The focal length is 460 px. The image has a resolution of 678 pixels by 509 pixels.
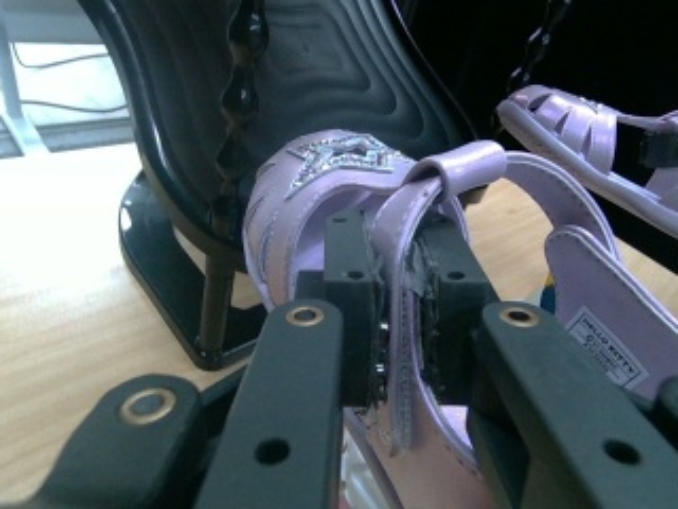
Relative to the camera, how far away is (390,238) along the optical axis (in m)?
0.09

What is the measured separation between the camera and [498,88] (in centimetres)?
146.1

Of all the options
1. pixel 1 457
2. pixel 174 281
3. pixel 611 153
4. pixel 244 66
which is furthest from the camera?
pixel 174 281

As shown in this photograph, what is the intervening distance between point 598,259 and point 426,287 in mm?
88

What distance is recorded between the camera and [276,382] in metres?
0.06

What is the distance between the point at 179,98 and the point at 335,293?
22.4 centimetres

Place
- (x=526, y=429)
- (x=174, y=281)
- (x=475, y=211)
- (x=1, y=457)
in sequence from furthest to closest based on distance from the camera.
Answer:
(x=475, y=211) > (x=174, y=281) > (x=1, y=457) > (x=526, y=429)

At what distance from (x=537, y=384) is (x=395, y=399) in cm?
3.5

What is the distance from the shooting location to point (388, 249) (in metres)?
0.09

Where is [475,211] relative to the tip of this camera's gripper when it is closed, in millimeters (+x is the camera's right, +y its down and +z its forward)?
(150, -54, 433)

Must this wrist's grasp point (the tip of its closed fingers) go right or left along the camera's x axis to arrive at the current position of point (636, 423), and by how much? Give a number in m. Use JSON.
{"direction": "right", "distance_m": 0.022}

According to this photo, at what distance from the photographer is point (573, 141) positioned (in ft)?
0.95

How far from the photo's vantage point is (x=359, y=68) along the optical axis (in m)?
0.37

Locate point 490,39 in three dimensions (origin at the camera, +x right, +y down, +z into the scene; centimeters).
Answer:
(47.7, -67.7, 142.4)

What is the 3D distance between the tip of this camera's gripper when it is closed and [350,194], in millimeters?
34

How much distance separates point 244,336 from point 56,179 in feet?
0.76

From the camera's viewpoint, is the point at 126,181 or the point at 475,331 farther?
the point at 126,181

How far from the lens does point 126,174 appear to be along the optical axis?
0.43 meters

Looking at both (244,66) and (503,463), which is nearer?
(503,463)

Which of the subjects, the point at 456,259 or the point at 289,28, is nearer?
the point at 456,259

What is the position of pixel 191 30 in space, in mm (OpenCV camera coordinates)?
(-91, -139, 287)

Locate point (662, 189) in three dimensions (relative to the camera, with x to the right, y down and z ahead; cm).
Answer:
(21.3, -4.3, 29.4)

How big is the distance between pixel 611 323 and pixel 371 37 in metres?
0.33

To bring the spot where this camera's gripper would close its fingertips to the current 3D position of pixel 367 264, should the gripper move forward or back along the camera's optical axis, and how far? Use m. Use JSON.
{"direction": "back", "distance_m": 0.022}

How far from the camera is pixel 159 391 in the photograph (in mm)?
63

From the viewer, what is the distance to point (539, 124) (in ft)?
0.98

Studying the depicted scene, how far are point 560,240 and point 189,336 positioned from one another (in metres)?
0.23
